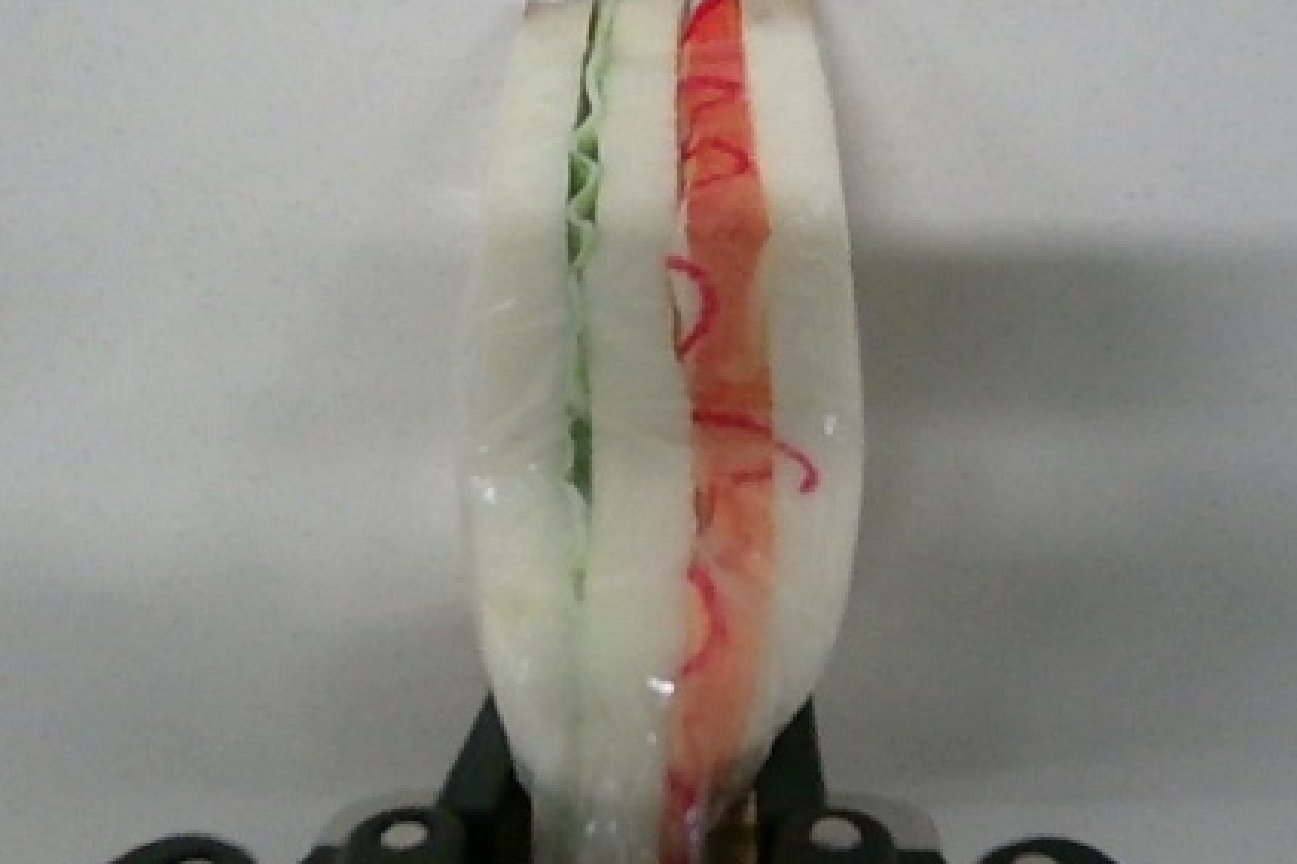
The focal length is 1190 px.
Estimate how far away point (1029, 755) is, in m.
0.231
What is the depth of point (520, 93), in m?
0.173
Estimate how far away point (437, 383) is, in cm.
21.1
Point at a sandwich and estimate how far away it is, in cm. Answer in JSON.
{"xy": [663, 499], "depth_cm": 13.9}
